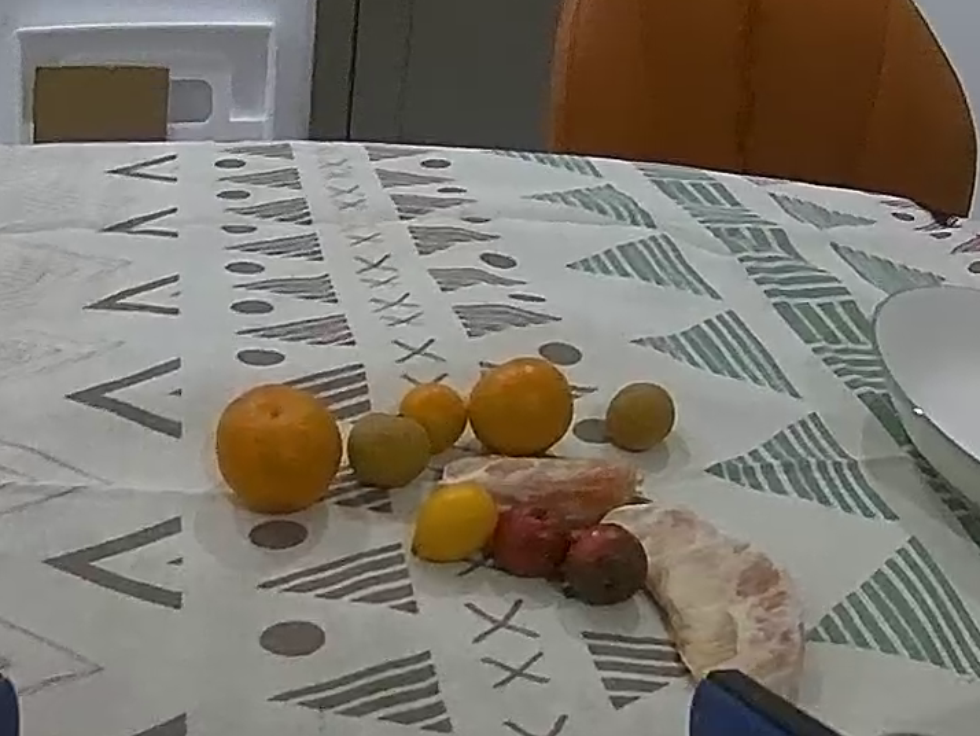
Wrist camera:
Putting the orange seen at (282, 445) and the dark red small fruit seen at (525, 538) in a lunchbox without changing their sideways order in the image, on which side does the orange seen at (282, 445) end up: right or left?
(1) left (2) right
1
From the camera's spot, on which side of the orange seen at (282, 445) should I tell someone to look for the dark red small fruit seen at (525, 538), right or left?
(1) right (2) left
1
